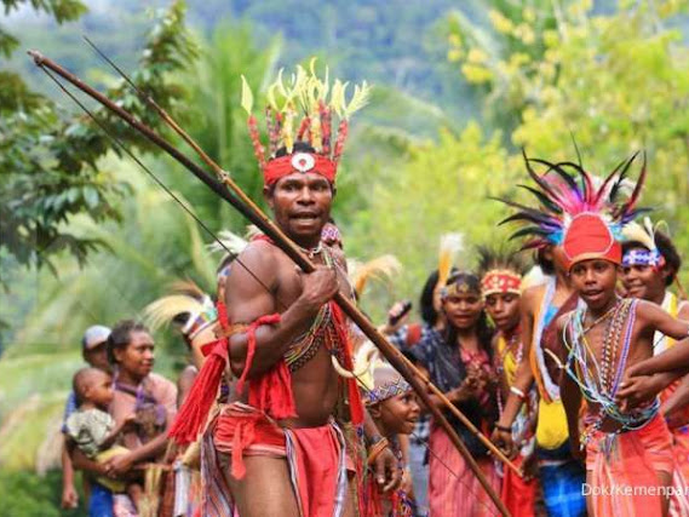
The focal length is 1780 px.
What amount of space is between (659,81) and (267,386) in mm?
16689

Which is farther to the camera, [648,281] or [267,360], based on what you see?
[648,281]

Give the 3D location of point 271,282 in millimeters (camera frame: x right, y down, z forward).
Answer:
(-324, 108, 7928)

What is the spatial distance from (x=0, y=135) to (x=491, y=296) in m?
4.27

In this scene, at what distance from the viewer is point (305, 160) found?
8.17 metres

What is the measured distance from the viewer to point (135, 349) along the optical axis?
12.5m

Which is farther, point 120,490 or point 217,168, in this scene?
point 120,490

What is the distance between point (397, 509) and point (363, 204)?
2770 centimetres

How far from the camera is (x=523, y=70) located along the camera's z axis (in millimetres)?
38909

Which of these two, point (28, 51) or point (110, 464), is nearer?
point (28, 51)

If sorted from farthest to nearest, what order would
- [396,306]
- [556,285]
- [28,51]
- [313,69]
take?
[396,306]
[556,285]
[313,69]
[28,51]

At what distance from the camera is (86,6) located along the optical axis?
578 inches

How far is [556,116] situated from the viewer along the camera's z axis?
25306mm

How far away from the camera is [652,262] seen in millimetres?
11072

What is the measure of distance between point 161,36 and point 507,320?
13.5 feet

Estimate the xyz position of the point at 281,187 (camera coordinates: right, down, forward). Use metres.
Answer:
(-0.29, -0.33, 8.16)

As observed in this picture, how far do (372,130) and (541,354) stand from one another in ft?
106

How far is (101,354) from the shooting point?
1314 cm

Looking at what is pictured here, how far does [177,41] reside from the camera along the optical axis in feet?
47.2

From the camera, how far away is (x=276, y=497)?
7.78 meters

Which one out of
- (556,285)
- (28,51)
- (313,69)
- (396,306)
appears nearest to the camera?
(28,51)

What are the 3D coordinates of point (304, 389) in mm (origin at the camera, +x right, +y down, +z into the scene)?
(-181, 592, 8033)

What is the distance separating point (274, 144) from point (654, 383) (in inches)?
88.9
